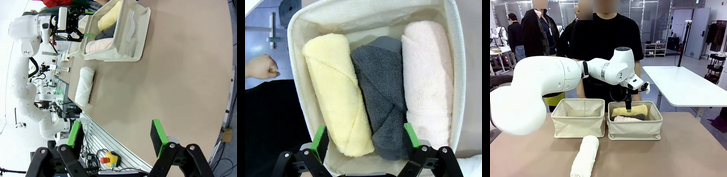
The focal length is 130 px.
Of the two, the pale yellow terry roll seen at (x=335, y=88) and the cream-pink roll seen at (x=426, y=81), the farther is the pale yellow terry roll.
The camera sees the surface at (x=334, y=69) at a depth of 178 mm.
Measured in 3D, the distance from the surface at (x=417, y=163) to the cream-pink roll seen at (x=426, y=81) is 102 mm.
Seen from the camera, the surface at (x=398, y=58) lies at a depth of 178 mm.
